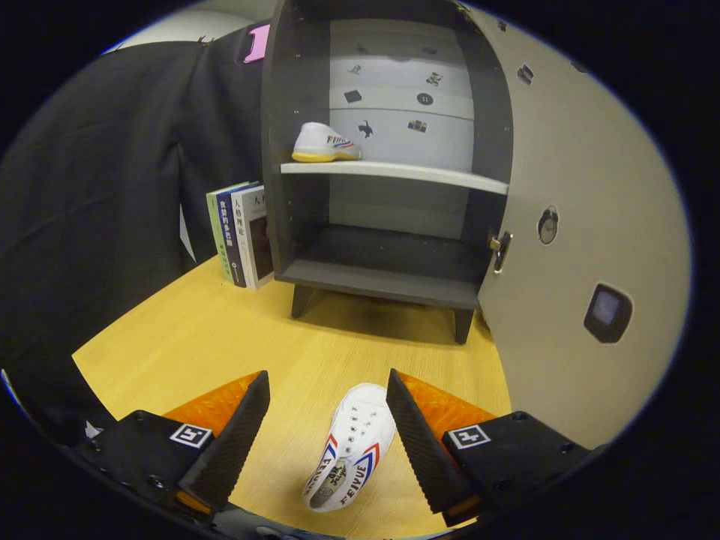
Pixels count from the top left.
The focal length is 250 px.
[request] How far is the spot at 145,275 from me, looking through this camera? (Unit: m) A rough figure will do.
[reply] 0.63 meters.
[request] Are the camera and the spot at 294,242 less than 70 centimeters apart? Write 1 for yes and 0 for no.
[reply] 1
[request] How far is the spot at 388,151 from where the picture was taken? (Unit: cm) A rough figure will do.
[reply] 50 centimeters.
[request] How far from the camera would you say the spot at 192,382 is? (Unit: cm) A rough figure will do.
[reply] 28 centimeters.
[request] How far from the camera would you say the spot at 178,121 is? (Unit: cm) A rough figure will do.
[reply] 55 centimeters.
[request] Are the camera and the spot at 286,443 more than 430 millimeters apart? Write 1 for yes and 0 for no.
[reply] 0
